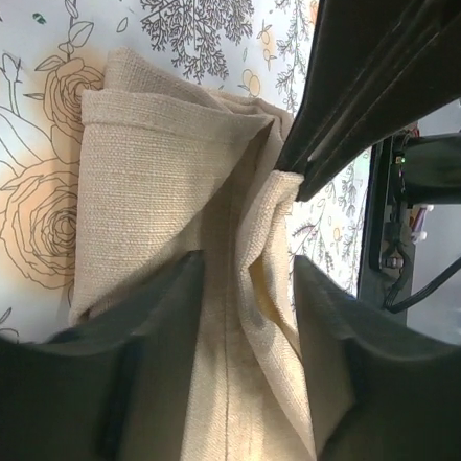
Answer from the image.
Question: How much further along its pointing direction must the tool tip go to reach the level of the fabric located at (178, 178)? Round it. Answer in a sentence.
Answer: The forward offset of the fabric located at (178, 178) from the gripper's fingertips along the gripper's pointing direction is 1 cm.

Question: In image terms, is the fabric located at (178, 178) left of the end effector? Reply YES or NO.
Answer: YES.

